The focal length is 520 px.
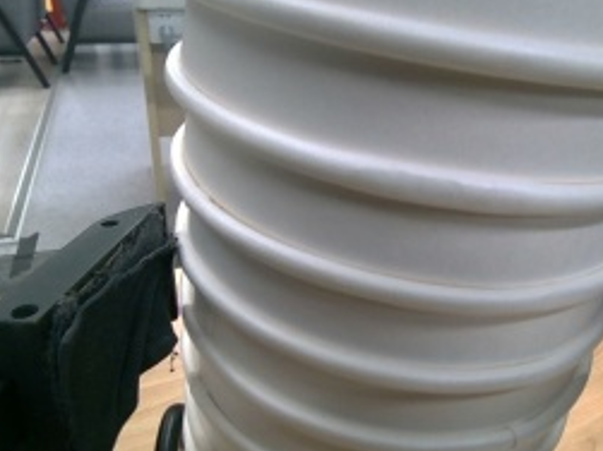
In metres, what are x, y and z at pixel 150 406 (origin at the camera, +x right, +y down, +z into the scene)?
(-0.087, 0.105, 0.311)

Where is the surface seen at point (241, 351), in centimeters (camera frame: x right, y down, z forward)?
(-0.8, 1.7, 7.3)

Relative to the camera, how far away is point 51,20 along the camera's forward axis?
3465 millimetres

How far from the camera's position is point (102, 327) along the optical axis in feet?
0.245

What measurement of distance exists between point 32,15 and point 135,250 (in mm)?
3497

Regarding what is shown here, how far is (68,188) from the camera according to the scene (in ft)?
6.441

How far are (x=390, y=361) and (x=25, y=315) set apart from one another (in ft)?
0.150

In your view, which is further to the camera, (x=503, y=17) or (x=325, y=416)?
(x=325, y=416)

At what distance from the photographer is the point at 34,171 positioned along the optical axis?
2082 millimetres

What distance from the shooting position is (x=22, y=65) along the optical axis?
335.6 cm

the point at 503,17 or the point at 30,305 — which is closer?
the point at 503,17

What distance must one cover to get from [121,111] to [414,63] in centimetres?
287.1

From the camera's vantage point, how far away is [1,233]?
1687mm

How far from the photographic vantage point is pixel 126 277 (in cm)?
8.0

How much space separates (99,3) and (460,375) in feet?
11.226

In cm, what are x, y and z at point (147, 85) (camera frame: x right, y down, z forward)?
(-41.7, -38.6, 146.0)

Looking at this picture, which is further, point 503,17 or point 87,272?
point 87,272

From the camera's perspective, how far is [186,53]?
0.220ft

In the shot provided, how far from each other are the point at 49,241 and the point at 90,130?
94.6cm

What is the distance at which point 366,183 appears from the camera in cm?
5.1

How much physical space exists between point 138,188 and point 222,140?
2013 millimetres
